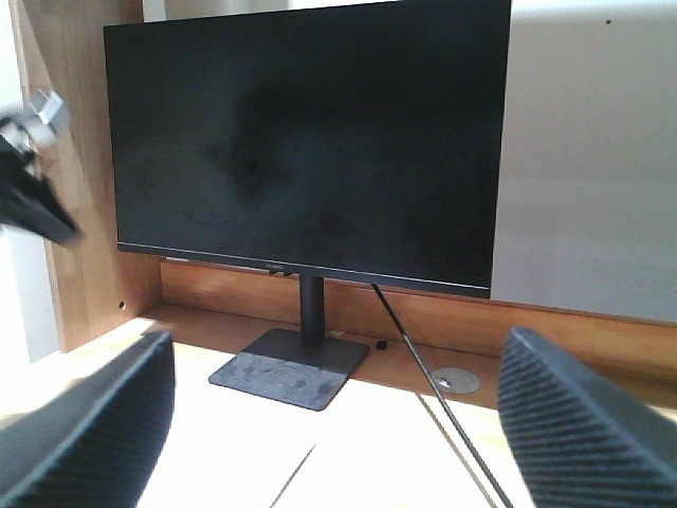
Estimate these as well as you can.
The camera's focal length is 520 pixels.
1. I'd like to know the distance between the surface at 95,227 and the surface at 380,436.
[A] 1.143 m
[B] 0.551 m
[B]
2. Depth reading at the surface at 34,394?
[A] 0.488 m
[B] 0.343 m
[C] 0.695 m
[C]
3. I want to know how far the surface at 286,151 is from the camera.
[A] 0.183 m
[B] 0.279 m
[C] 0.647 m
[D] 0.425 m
[C]
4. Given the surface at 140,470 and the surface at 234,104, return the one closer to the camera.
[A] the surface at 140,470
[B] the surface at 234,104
[A]
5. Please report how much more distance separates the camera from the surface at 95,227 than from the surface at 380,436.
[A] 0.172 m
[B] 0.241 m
[B]
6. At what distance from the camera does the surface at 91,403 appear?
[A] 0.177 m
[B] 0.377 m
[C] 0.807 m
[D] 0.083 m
[D]
